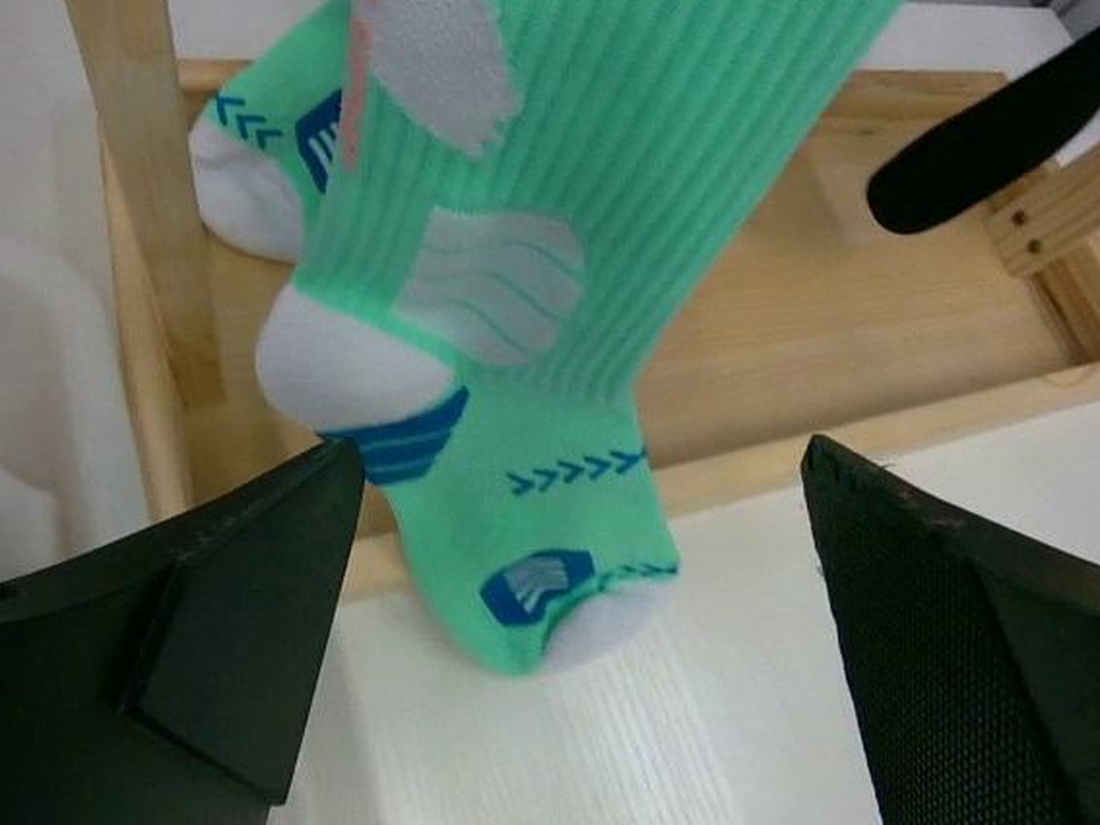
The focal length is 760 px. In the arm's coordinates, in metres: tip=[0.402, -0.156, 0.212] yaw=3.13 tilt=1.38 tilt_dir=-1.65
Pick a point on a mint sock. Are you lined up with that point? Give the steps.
Mint sock: at (714, 127)
Where the gripper would land if it went straight down: (448, 601)
Error right in the picture ≈ 0.011 m
Error up in the picture ≈ 0.047 m
Picture right, in the arm's axes = (cos(yaw), sin(yaw)) = (cos(3.13), sin(3.13)) = (-1.000, 0.012)
Picture up, in the arm's axes = (-sin(yaw), cos(yaw)) = (-0.012, -1.000)
Move = error right × picture right + error up × picture up = 0.011 × (-1.000, 0.012) + 0.047 × (-0.012, -1.000) = (-0.012, -0.047) m
New position = tip + move = (0.402, -0.156) + (-0.012, -0.047) = (0.390, -0.203) m
Length of the move = √((-0.012)² + (-0.047)²) = 0.049 m
Lined up (within 0.02 m)? 0.049 ≥ 0.02, so no
